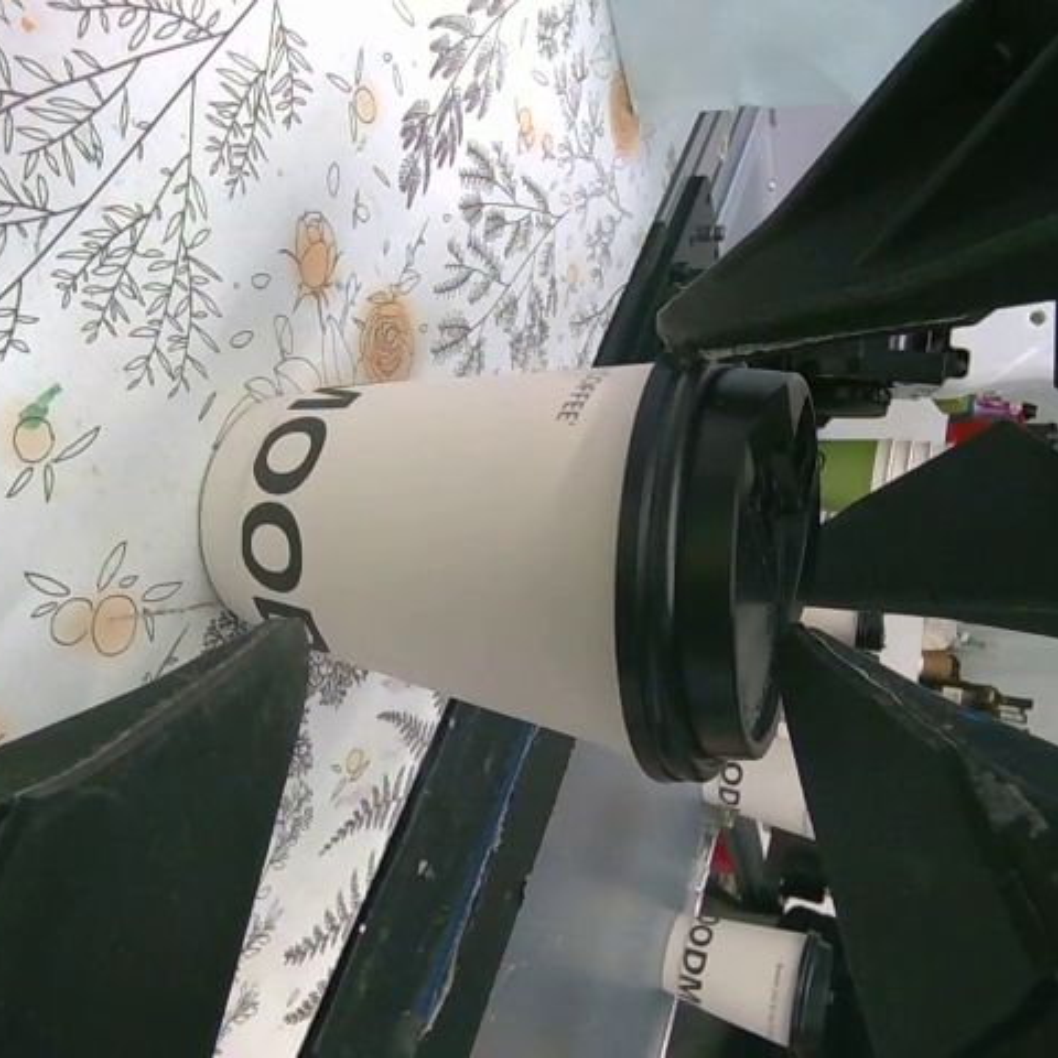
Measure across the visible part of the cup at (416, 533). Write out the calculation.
Physical span ~ 13.0 cm
Opposite edges: (200, 504), (796, 586)
Span in the image = sqrt((796 - 200)**2 + (586 - 504)**2) = 602 px
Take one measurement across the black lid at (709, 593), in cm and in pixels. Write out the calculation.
Physical span ~ 7.2 cm
Opposite edges: (689, 778), (735, 366)
Span in the image = sqrt((735 - 689)**2 + (778 - 366)**2) = 415 px
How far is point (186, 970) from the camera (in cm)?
10.2
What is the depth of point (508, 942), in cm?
38.6
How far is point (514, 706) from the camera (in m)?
0.162
